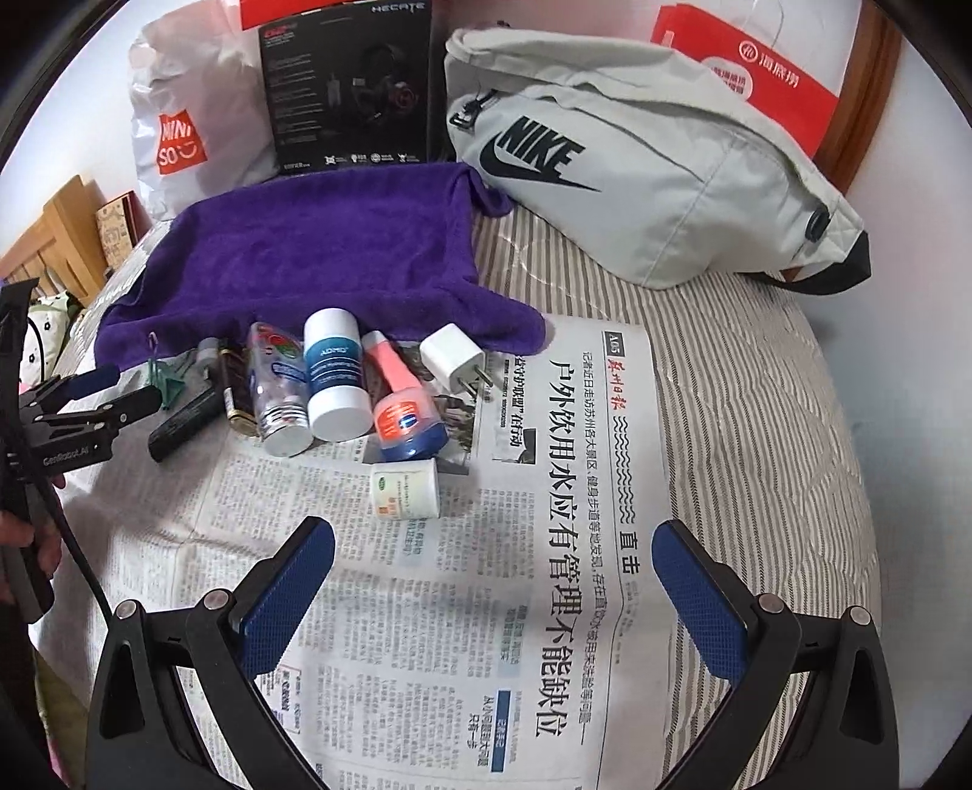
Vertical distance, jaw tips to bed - 6.0 centimetres
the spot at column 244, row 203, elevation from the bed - 2.4 centimetres
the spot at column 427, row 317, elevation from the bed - 2.5 centimetres
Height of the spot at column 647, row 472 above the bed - 0.0 centimetres
